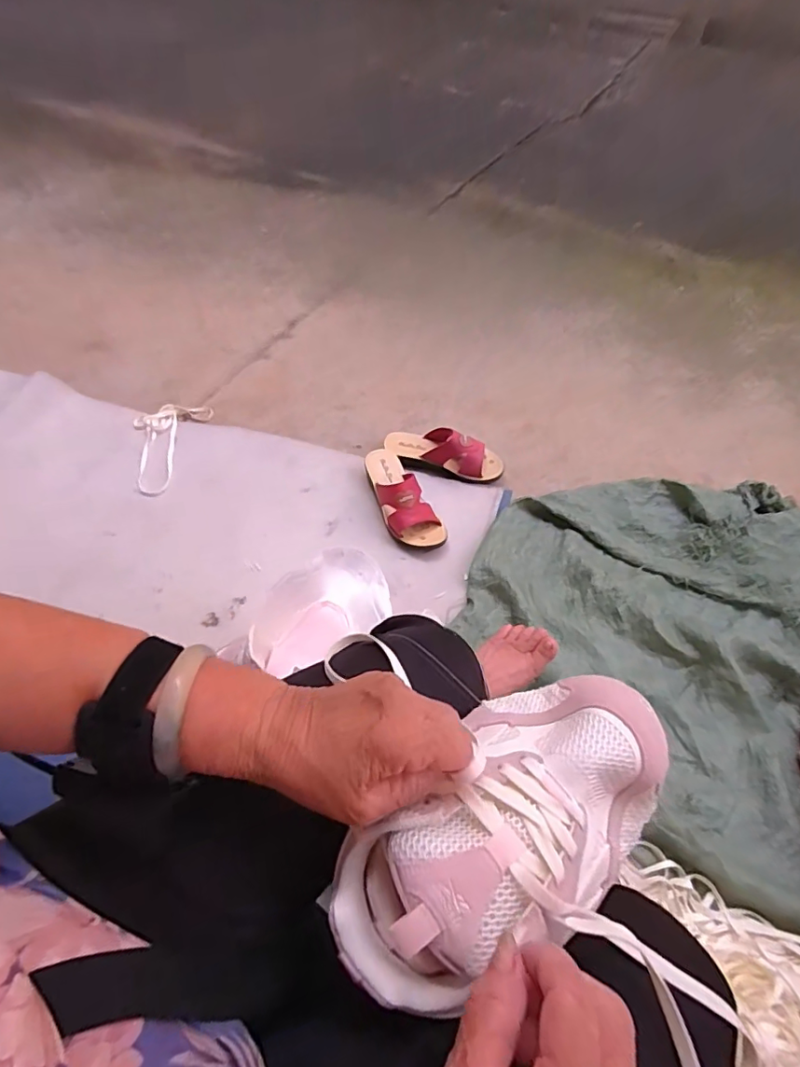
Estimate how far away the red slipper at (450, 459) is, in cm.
103.8
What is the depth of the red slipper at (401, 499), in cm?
95.8
